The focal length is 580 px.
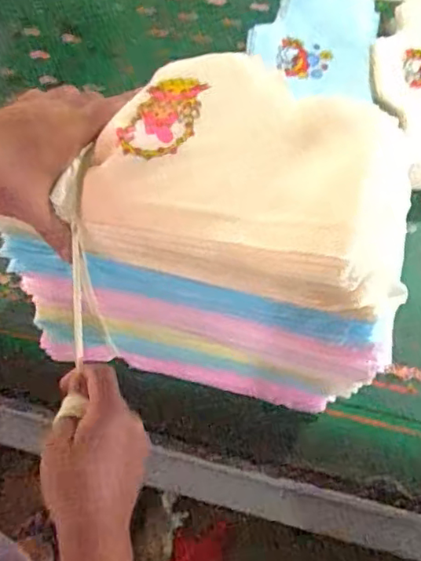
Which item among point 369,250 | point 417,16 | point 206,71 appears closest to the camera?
point 369,250

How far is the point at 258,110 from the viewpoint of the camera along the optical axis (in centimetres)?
42.1

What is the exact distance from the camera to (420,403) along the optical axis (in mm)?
682

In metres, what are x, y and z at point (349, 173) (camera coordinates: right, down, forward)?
(0.088, -0.069, 0.370)

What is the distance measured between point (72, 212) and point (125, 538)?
25.9 cm

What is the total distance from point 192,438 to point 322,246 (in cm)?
39.7

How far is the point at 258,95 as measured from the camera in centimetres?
43.1

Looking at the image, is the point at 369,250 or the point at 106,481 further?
the point at 106,481

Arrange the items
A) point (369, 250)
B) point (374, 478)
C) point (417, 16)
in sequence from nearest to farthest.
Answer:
point (369, 250) → point (374, 478) → point (417, 16)

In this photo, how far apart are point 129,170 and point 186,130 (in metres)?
0.051

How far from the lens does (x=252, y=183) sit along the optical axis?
387 mm

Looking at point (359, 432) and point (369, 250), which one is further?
point (359, 432)

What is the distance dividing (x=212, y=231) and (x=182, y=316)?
150mm

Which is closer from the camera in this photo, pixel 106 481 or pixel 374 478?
pixel 106 481

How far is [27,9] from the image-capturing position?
95.5 cm

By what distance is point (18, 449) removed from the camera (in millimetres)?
668

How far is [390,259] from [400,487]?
0.365 meters

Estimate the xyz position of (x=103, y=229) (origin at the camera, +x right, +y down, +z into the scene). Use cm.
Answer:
(-8.2, -3.9, 43.2)

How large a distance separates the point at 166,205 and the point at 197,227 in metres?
0.030

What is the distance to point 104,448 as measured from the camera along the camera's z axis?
1.569 feet

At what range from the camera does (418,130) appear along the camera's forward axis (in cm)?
77.6

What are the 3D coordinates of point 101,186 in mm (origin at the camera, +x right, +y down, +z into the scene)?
(-84, -73, 438)

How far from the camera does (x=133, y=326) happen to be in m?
0.567
